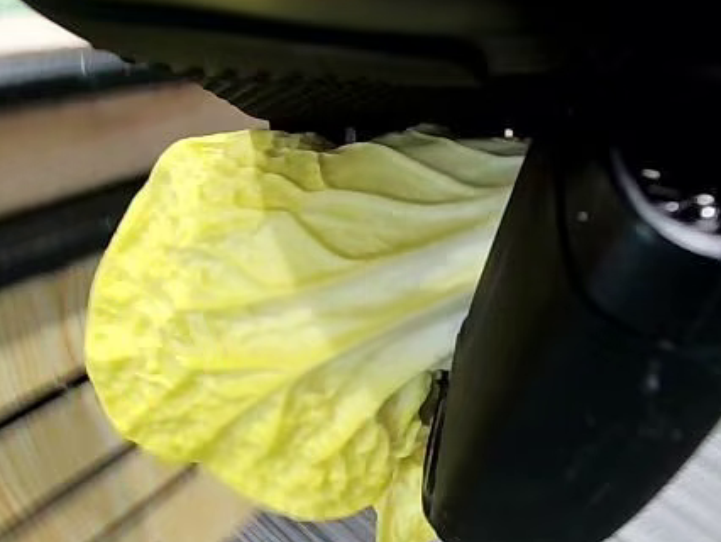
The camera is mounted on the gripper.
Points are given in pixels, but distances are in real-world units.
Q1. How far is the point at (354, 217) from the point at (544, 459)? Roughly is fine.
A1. 5 cm.

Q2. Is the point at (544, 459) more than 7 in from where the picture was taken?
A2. No.

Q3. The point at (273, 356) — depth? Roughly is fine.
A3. 10 cm.

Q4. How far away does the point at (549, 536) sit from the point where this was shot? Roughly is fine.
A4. 8 cm.

